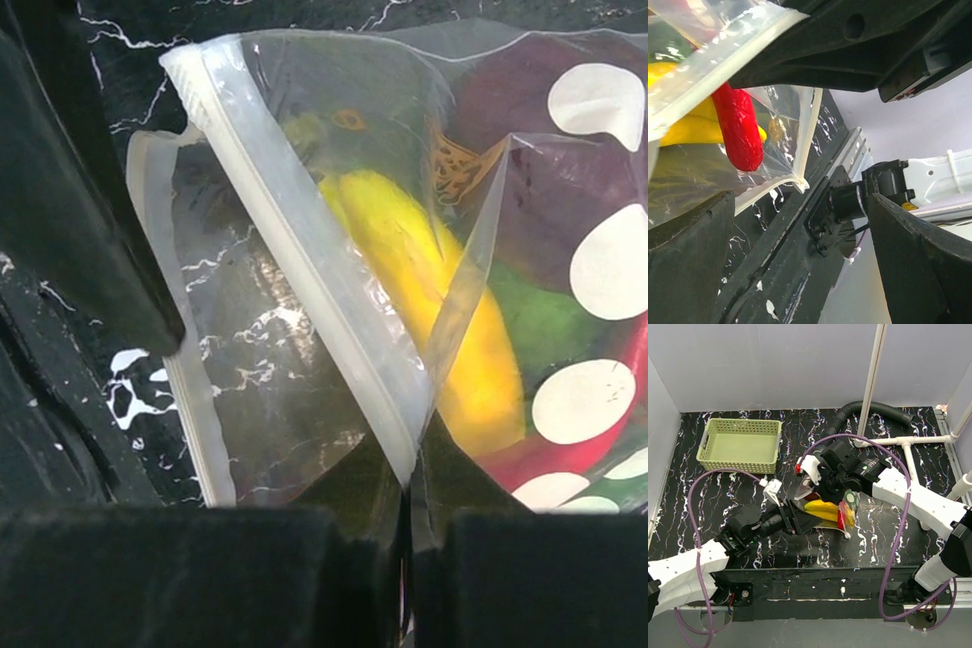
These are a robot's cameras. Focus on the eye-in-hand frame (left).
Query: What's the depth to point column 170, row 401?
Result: I'd say 32.2 centimeters.
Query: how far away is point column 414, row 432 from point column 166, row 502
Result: It comes to 26.4 centimeters.
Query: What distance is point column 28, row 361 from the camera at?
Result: Somewhere near 32.8 centimeters.
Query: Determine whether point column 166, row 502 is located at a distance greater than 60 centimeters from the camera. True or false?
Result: False.
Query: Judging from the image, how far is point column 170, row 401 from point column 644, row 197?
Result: About 25.3 centimeters, straight-line.
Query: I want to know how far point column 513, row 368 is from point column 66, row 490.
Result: roughly 28.7 centimeters
